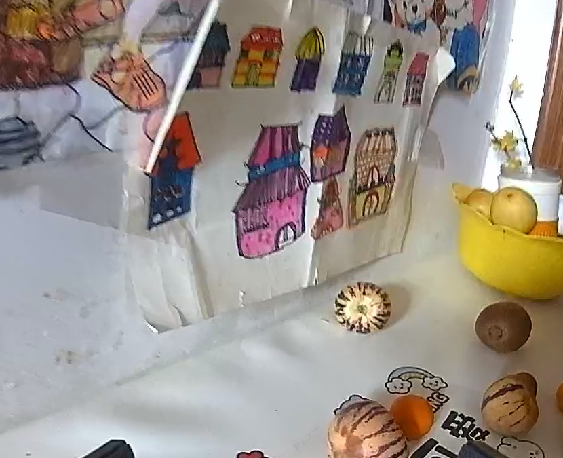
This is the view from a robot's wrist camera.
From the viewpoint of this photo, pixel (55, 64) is 263 millimetres away.
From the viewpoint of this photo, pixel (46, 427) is 299 millimetres away.
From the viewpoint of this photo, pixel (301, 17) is 367 millimetres away.
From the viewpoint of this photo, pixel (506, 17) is 638 millimetres away.
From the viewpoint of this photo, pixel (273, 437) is 327 millimetres away.
